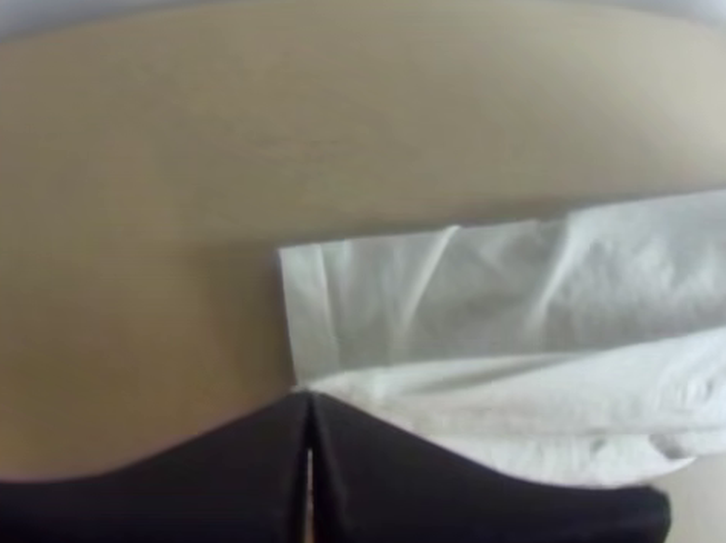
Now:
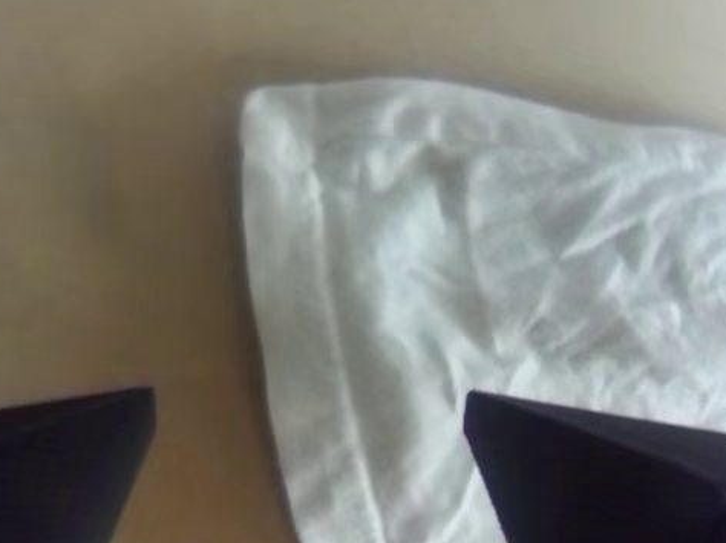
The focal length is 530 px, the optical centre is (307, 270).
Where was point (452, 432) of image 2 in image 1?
[413, 413]
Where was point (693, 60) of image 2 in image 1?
[574, 150]
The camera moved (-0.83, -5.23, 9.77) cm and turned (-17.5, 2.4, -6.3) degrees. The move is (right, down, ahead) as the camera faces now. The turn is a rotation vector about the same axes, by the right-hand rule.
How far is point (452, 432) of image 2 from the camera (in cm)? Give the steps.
In image 1: (413, 413)
Lens distortion: too large to triangulate
Depth by eye ≈ 15.1 cm
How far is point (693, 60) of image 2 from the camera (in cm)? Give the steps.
In image 1: (574, 150)
Lens distortion: too large to triangulate
Depth by eye ≈ 19.3 cm
